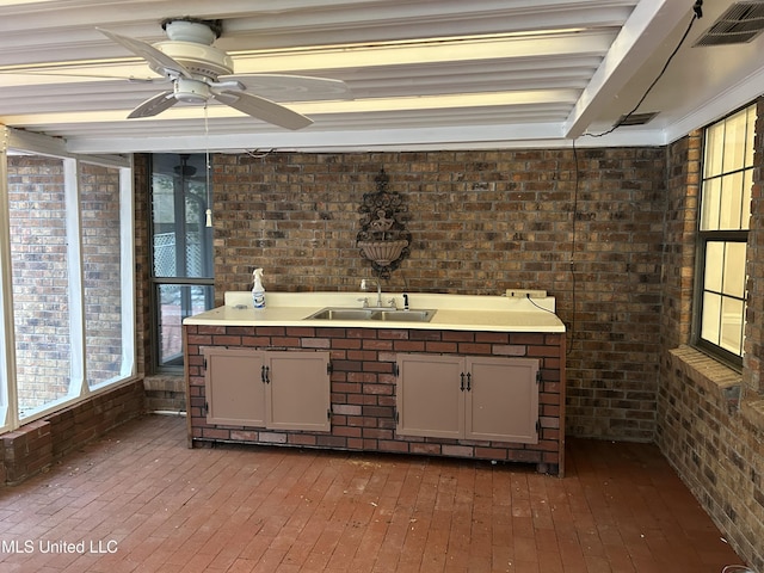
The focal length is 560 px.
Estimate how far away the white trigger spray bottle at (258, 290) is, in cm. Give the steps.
Edge pixels: (257, 267), (259, 308)
True size ≈ 32.2 cm
Size in the image = √((259 - 257)² + (308 - 267)²) = 41 px
Depth = focal length × true size / size in the image = 560 × 32.2 / 41 = 439.8 cm
